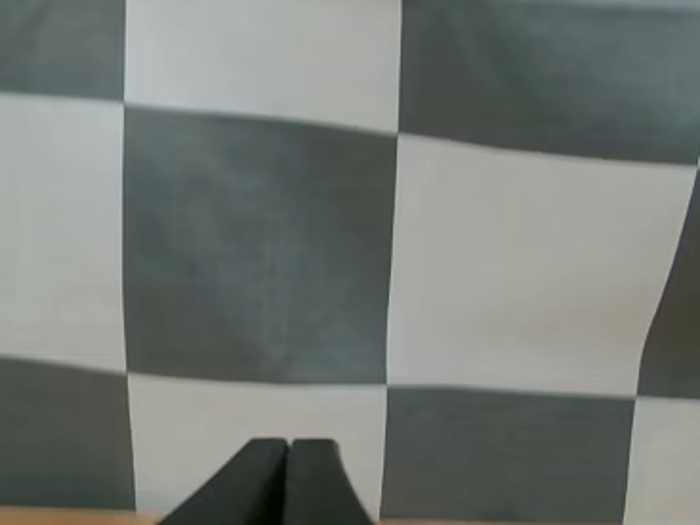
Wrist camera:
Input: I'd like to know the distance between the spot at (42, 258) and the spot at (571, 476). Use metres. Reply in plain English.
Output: Between the spot at (42, 258) and the spot at (571, 476), the distance is 0.345 m.
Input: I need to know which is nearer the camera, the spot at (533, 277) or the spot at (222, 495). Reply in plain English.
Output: When the spot at (533, 277) and the spot at (222, 495) are compared by distance to the camera, the closer is the spot at (222, 495).
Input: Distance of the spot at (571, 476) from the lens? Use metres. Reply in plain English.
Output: In camera coordinates, the spot at (571, 476) has a depth of 0.460 m.
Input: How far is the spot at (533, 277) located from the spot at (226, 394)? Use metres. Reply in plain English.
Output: The estimated distance from the spot at (226, 394) to the spot at (533, 277) is 0.194 m.
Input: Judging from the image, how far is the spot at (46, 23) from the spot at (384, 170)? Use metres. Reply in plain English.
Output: As the crow flies, the spot at (46, 23) to the spot at (384, 170) is 0.197 m.
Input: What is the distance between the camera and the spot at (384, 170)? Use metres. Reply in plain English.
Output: The distance between the lens and the spot at (384, 170) is 0.416 m.
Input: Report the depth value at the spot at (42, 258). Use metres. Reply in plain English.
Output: The estimated depth of the spot at (42, 258) from the camera is 0.430 m.
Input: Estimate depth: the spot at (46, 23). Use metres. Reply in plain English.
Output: From the lens, the spot at (46, 23) is about 0.400 m away.
